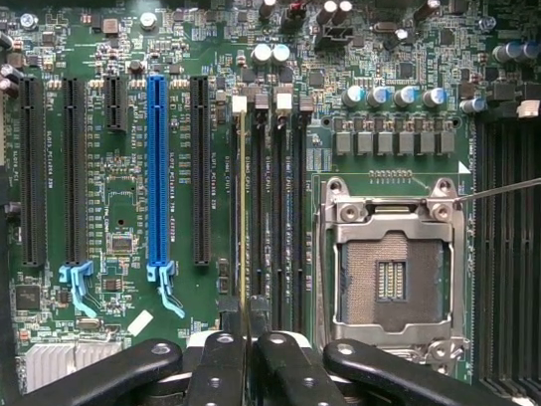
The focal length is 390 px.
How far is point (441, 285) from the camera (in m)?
0.198
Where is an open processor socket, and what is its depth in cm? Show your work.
Location: (388, 275)
Opposite edges: (316, 275), (463, 275)
Apparent size = 463 - 316 = 147 px
Actual size: about 7.7 cm
Depth = focal length * actual size / apparent size = 390 * 7.7 / 147 = 20.4 cm
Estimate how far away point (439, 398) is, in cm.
8.0
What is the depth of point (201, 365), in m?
0.093
